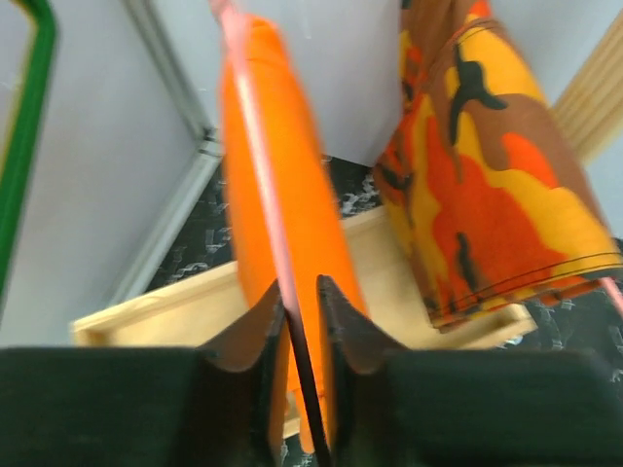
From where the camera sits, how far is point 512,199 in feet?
0.79

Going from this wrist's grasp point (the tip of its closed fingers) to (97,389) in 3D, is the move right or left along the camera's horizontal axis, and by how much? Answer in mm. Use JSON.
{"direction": "left", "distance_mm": 16}

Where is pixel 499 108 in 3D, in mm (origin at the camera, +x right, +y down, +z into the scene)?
(124, -85, 250)

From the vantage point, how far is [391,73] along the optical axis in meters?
0.46

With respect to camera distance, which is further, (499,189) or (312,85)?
(312,85)

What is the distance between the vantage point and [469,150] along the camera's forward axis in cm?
27.3

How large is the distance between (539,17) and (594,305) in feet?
1.33

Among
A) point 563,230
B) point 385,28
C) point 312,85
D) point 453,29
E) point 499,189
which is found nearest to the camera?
point 563,230

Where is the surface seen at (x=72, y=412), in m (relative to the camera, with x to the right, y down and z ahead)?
(-0.020, 0.014, 0.031)

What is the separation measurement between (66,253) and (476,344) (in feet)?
1.85

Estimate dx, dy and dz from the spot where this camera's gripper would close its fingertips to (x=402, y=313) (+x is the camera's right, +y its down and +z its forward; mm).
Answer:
(129, 90, 389)

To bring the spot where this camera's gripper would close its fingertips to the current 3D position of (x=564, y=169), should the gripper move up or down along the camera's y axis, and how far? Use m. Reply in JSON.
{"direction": "up", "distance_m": 0.060}

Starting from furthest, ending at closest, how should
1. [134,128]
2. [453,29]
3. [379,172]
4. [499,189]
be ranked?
[134,128]
[379,172]
[453,29]
[499,189]

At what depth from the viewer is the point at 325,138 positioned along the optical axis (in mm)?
634

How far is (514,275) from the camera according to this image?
0.812ft

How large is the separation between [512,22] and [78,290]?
0.64 m

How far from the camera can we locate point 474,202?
0.28 meters

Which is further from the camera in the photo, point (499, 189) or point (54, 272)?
point (54, 272)

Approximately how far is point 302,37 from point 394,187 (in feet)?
0.72

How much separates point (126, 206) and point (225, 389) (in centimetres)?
64.8

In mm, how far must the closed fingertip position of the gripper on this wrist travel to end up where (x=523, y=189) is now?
165

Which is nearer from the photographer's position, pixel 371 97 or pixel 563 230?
pixel 563 230

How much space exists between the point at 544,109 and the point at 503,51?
0.05 metres

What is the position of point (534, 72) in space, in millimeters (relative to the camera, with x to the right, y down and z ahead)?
(227, -169, 384)

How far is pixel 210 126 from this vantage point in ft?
2.37

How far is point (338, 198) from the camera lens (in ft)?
2.07

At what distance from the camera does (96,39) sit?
47.0 cm
